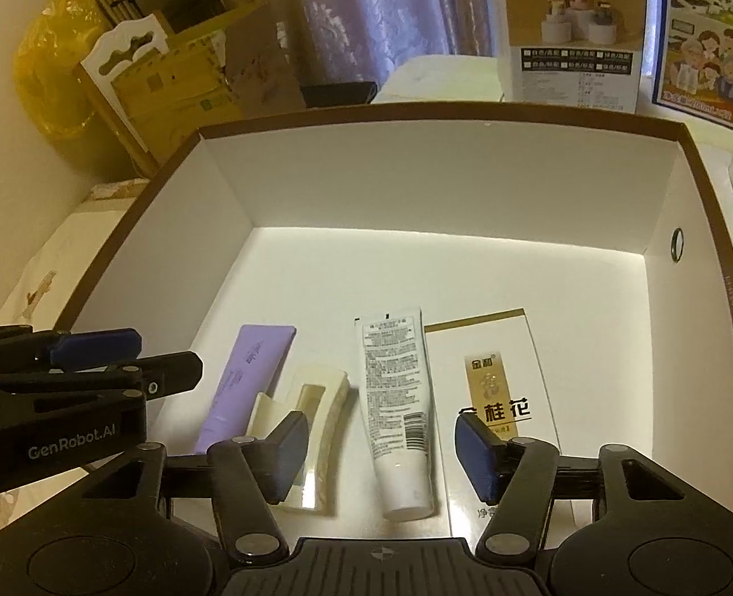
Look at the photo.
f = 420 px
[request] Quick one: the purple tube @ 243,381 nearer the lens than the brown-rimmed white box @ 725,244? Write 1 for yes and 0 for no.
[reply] 0
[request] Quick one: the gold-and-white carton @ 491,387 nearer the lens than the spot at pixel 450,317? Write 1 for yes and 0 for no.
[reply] 1
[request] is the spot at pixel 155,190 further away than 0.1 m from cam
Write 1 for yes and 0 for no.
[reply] 1
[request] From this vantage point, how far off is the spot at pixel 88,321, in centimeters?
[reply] 23 cm
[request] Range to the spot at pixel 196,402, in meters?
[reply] 0.29 m
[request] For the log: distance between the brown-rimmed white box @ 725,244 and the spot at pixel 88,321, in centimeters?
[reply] 35 cm
